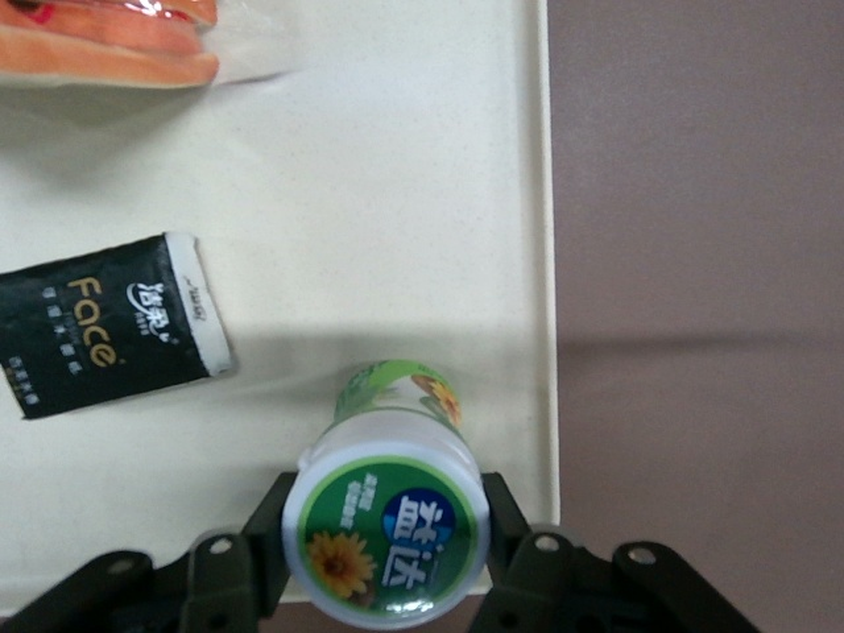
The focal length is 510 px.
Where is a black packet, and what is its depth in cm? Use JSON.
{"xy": [104, 323], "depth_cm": 17.7}
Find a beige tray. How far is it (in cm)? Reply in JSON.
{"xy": [381, 198], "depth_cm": 19.8}
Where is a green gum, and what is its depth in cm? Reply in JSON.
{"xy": [384, 522], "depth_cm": 12.7}
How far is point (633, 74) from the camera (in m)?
0.193
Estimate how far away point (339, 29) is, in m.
0.189
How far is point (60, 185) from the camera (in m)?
0.198
